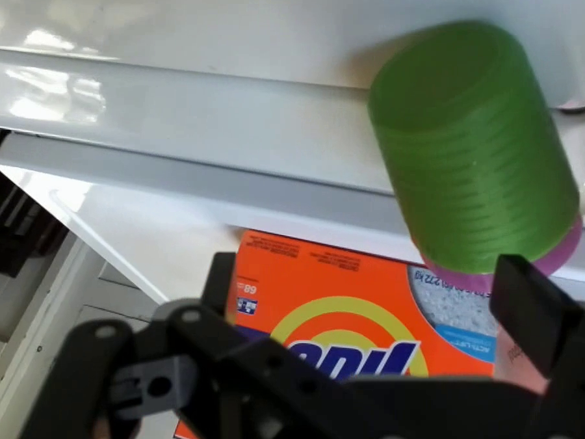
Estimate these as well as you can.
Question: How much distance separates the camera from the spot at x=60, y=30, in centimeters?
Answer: approx. 26.3 cm

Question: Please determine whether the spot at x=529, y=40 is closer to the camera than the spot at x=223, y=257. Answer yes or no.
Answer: no

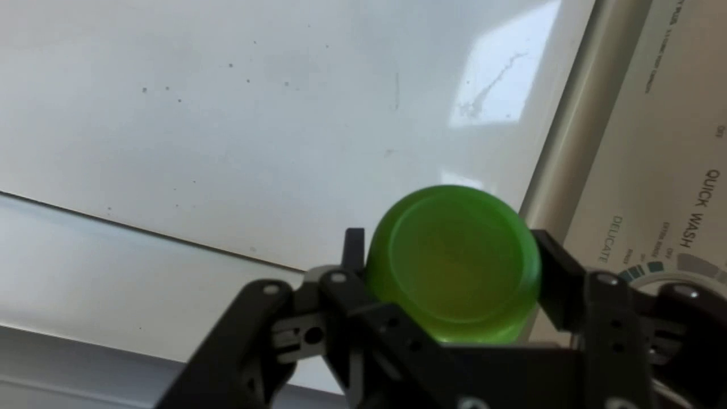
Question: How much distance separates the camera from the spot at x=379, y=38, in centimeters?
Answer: approx. 28.6 cm

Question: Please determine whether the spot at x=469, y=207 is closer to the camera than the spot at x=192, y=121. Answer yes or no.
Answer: yes

